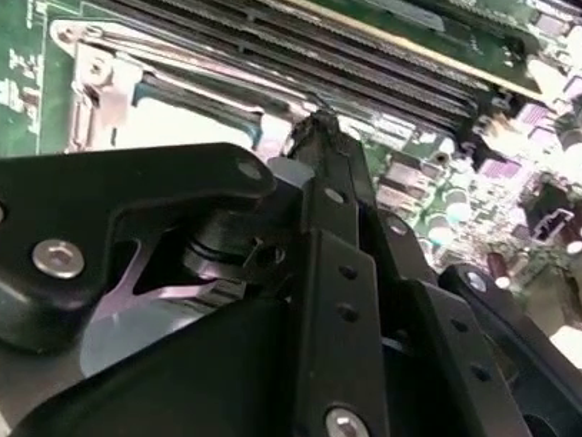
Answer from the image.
Prompt: Can you see whether the spot at pixel (323, 47) or the spot at pixel (409, 383) is farther from the camera?
Response: the spot at pixel (323, 47)

Prompt: From the camera's viewpoint, is the spot at pixel (230, 99) closer in than the spot at pixel (175, 344)? (yes/no)
Response: no

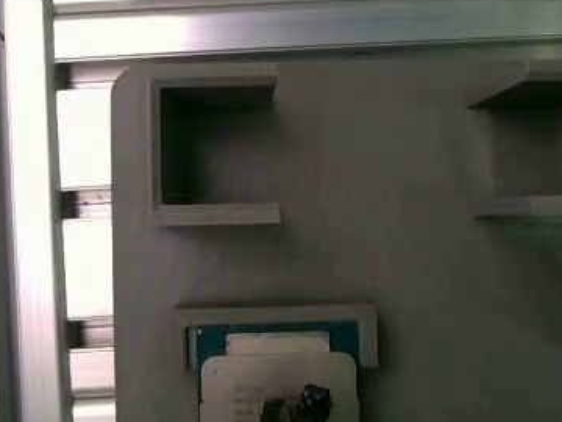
Prompt: From the camera's viewpoint, is the spot at pixel (83, 82) closer in than the spot at pixel (540, 75)? (yes/no)
Response: no

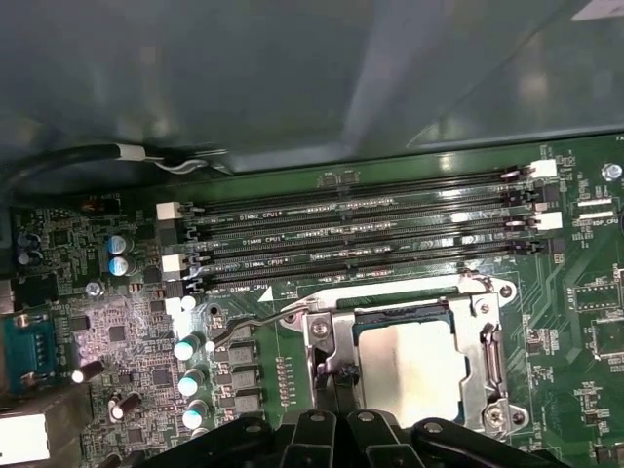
Prompt: From the camera's viewpoint, is the spot at pixel (548, 91) closer in than the spot at pixel (340, 54)? (yes/no)
Response: no

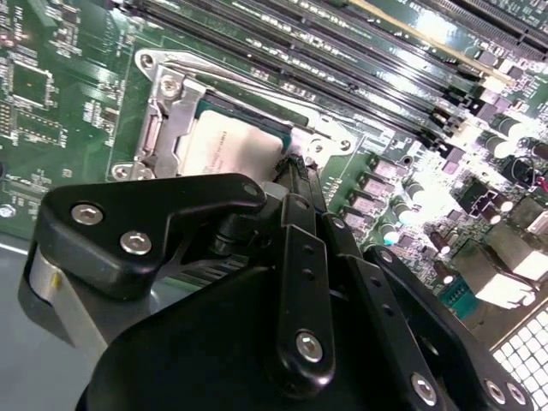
Prompt: From the camera's viewpoint, is the spot at pixel (305, 205) closer in than the spot at pixel (81, 120)? (yes/no)
Response: yes

